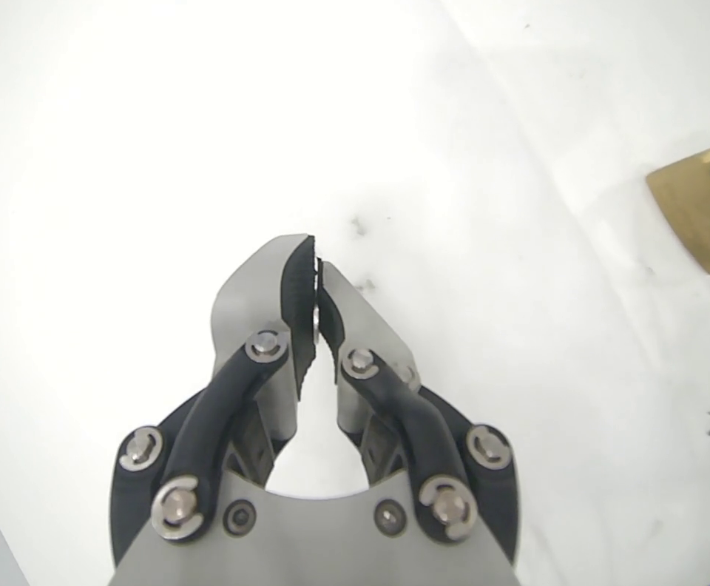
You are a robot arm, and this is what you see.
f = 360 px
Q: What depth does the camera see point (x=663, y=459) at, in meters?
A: The camera is 0.145 m from point (x=663, y=459).
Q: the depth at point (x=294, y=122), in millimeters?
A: Around 162 mm.
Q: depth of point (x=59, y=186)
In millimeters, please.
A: About 195 mm from the camera.
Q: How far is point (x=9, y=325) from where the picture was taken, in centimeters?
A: I'd say 21.5 cm.
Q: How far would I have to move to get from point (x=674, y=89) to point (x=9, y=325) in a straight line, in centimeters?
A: It comes to 38.3 cm.
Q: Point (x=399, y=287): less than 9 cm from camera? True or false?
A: false
